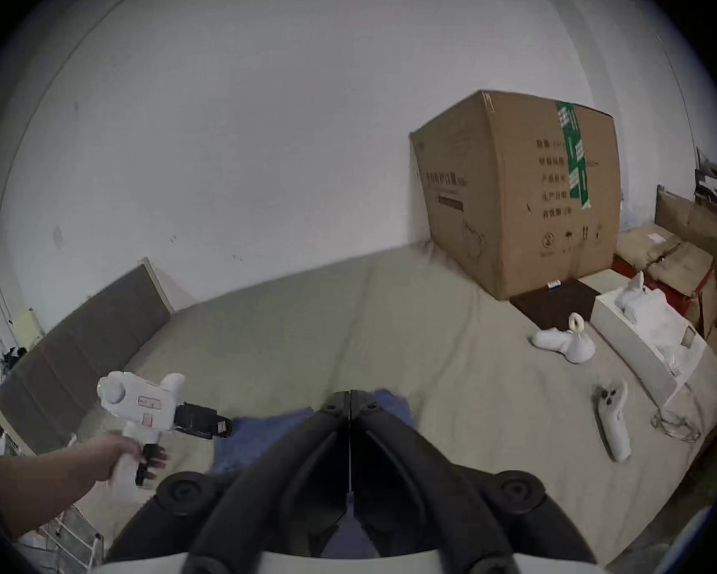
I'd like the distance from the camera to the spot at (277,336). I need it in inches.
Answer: about 24.9 inches
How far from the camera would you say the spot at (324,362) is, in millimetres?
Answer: about 494 millimetres
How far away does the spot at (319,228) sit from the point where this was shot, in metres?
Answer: about 1.036 metres
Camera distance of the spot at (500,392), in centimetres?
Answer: about 31.9 centimetres
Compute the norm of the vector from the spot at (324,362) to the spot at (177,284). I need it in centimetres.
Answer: about 114.4 centimetres
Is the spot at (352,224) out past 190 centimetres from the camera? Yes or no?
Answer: no
